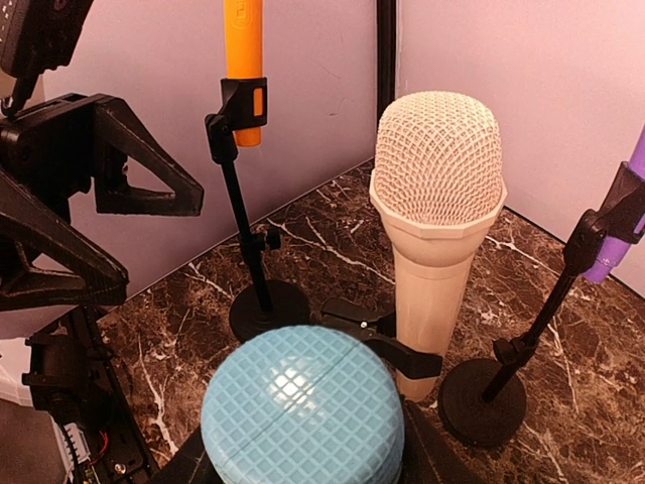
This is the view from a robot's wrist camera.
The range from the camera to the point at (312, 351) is 2.5in.
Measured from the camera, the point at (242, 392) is 2.2in away.
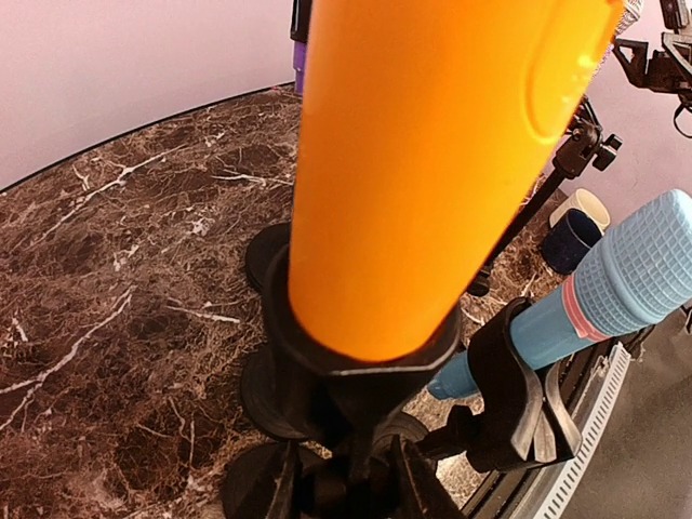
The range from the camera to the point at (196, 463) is 11.8in.
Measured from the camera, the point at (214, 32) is 20.4in away.
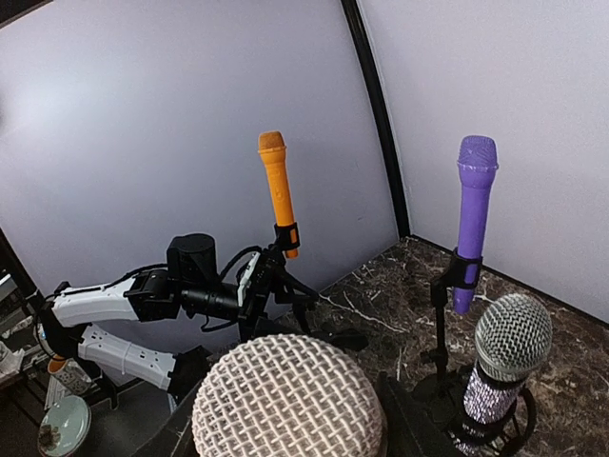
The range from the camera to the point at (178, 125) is 26.0in.
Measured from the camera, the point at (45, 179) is 21.8in away.
